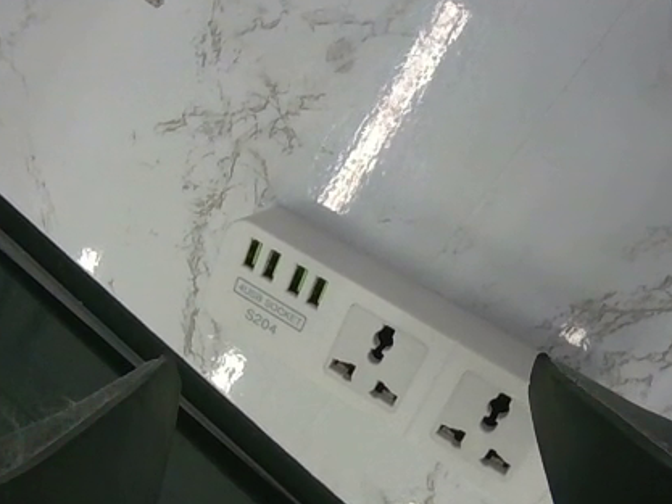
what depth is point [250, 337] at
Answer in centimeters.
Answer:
About 26 centimeters.
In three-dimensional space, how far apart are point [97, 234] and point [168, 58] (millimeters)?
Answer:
They're about 98 millimeters apart.
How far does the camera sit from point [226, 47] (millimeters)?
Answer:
Looks like 275 millimeters.
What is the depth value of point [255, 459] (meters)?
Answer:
I'd estimate 0.32 meters.
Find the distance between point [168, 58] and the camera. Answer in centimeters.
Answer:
About 29 centimeters from the camera.
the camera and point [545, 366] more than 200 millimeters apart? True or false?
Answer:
false
